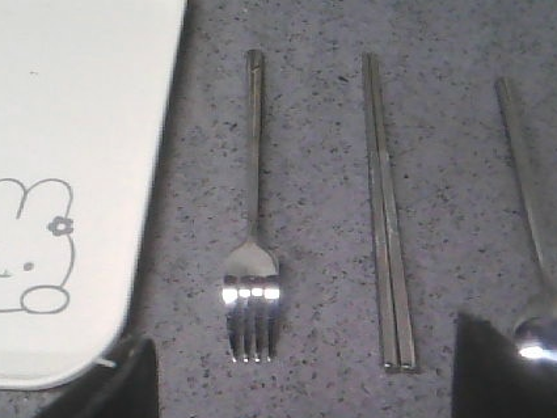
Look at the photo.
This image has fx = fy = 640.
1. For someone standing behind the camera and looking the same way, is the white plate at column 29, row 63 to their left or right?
left
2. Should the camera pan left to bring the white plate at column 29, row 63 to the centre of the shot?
yes
